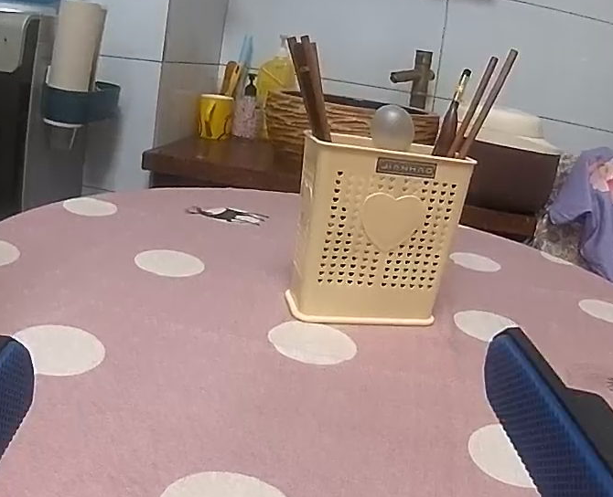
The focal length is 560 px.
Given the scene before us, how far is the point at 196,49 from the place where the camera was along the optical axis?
4.218 ft

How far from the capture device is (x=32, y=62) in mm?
873

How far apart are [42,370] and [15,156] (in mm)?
720

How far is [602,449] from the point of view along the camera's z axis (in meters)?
0.075

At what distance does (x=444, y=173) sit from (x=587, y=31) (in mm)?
1206

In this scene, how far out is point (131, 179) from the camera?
1.190 metres

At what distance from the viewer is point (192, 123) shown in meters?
1.354

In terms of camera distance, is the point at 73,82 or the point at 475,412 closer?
the point at 475,412

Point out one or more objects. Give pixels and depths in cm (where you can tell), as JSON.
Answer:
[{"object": "round table", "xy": [222, 386], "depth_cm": 37.0}, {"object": "clear round-ended utensil", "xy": [392, 123]}, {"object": "cream perforated utensil holder", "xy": [380, 237], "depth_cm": 47.1}]

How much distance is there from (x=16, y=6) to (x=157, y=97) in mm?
360

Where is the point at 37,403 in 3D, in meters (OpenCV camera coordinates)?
(-0.160, 0.099, 0.305)

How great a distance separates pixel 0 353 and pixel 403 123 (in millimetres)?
395

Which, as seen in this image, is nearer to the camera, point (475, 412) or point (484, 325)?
point (475, 412)

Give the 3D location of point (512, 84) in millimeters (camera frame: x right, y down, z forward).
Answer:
(565, -427, 1400)

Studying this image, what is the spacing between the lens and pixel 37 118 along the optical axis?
3.083 ft

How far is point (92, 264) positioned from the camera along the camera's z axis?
519 millimetres

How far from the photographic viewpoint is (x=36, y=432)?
0.920 ft

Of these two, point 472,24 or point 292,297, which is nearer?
point 292,297
